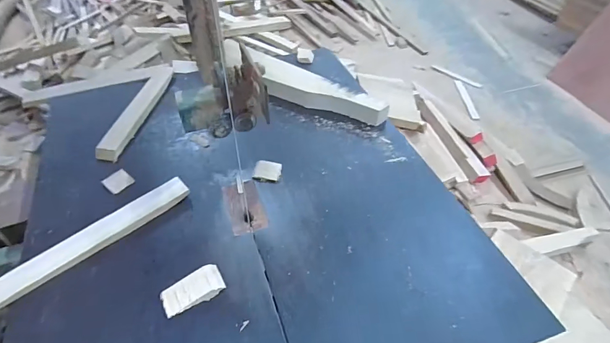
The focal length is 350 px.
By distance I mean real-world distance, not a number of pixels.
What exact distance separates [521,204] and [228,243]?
1.391m

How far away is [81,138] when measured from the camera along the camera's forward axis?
0.688 meters

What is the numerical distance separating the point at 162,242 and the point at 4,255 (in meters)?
0.348

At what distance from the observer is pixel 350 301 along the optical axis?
0.485 metres

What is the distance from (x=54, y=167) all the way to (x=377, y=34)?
2280 millimetres

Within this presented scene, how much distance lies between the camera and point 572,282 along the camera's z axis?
1.154 metres

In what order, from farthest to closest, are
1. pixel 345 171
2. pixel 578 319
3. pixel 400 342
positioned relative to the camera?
pixel 578 319 > pixel 345 171 > pixel 400 342

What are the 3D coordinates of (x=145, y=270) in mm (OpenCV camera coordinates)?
(-234, 145, 506)

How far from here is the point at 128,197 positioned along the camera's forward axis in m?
0.602

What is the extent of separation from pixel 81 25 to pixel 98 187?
2.333m

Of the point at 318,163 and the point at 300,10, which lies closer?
the point at 318,163

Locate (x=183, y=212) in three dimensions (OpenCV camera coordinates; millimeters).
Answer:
(-204, 68, 581)

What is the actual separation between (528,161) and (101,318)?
2155 millimetres

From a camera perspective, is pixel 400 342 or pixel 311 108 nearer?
pixel 400 342

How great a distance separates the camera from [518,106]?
1.983 meters

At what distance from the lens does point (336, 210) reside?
594mm

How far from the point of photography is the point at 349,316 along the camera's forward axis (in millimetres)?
471

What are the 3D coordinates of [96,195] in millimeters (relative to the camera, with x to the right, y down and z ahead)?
(-361, 41, 593)

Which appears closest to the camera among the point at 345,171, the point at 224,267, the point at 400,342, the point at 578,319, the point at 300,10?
the point at 400,342

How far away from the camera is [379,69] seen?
7.628ft

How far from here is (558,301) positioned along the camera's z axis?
1.148m

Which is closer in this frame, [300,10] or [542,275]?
[542,275]

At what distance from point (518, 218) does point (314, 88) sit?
108.8 cm
